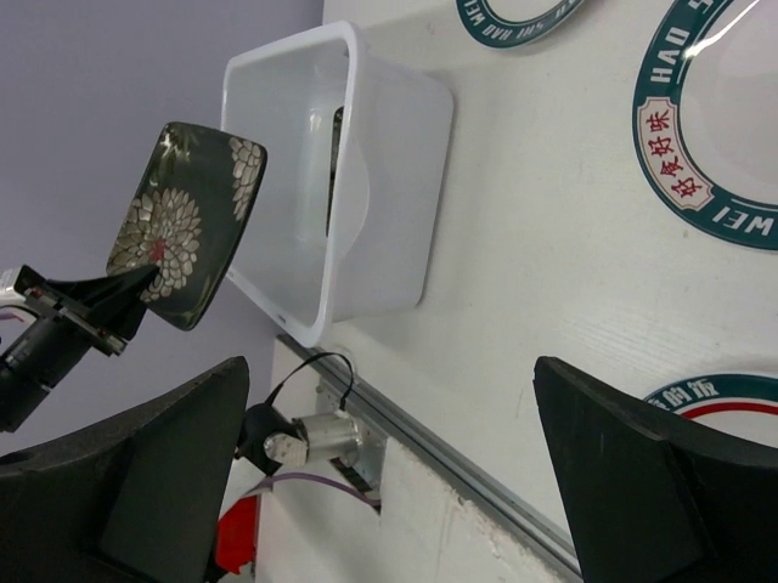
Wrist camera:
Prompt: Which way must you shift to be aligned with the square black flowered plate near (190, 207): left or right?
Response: Left.

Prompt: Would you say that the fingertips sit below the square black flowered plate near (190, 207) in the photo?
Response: Yes.

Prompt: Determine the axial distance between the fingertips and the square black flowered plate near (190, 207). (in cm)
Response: 31.3 centimeters.

